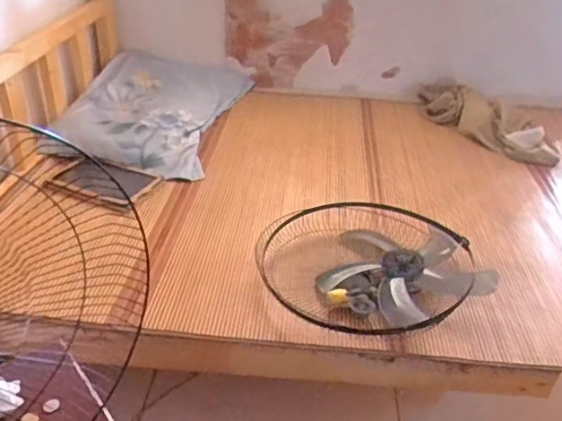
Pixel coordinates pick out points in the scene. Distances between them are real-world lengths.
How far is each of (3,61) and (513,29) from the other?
122.6cm

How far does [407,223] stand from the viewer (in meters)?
1.165

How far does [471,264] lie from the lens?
3.535ft

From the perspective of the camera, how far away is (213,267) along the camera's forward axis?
1.058m

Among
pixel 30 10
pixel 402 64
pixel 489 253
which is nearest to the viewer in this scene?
pixel 489 253

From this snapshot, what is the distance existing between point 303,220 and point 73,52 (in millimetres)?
898

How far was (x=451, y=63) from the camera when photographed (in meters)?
1.620

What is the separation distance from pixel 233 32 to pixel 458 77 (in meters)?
0.728

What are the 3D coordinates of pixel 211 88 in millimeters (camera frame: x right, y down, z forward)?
(-220, -384, 1686)

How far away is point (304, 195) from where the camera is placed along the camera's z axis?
132.2 cm

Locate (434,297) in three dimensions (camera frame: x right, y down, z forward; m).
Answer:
(0.281, 0.160, 0.984)

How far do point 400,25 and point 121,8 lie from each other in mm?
915

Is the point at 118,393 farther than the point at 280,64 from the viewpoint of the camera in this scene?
No

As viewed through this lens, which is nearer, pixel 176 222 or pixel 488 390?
pixel 488 390

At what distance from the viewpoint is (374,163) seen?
142.6cm

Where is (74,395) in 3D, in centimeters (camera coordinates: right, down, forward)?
(-27.0, 24.2, 70.2)

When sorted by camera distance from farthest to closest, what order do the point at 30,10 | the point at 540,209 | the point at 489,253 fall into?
the point at 30,10 → the point at 540,209 → the point at 489,253

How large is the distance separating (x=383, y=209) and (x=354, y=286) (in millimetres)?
227

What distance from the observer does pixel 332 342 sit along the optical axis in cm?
92.2

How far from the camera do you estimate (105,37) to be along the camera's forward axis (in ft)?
5.579

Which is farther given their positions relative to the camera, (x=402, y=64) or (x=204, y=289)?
(x=402, y=64)

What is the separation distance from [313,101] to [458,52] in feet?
1.583

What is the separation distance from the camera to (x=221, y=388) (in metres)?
1.281
